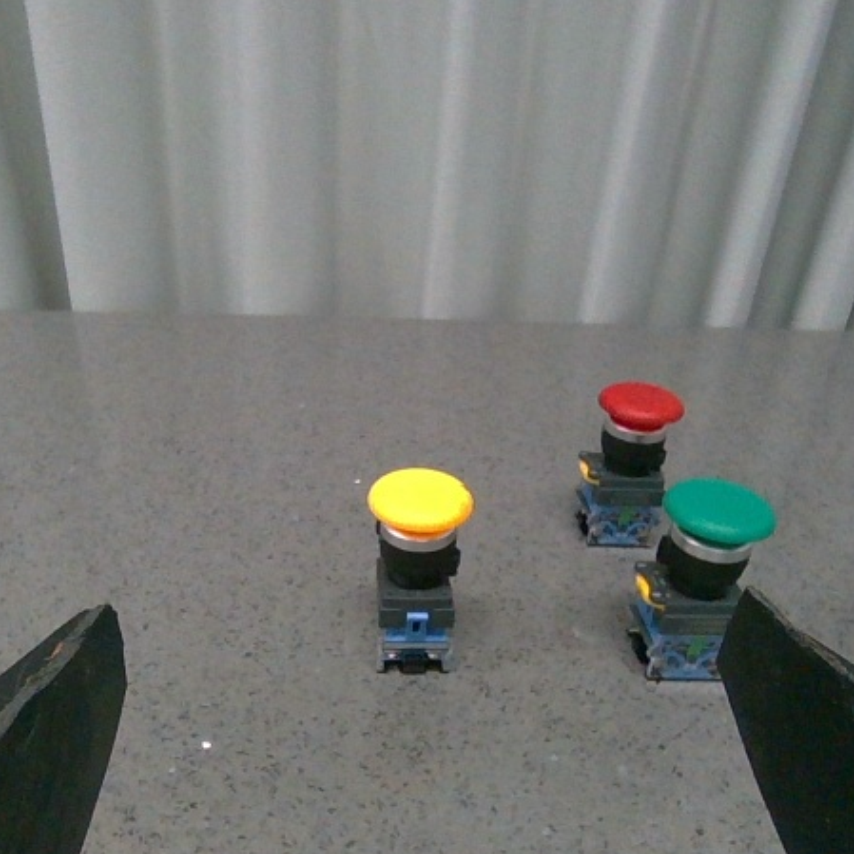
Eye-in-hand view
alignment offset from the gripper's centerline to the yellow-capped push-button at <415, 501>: 0.02 m right; 0.08 m down
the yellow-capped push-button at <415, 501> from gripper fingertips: 0.18 m
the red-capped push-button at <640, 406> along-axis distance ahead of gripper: 0.23 m
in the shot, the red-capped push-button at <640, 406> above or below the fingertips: above
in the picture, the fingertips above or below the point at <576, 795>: above
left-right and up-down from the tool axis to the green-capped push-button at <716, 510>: 0.12 m right; 0.08 m down
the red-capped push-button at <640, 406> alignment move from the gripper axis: 0.13 m right; 0.08 m down
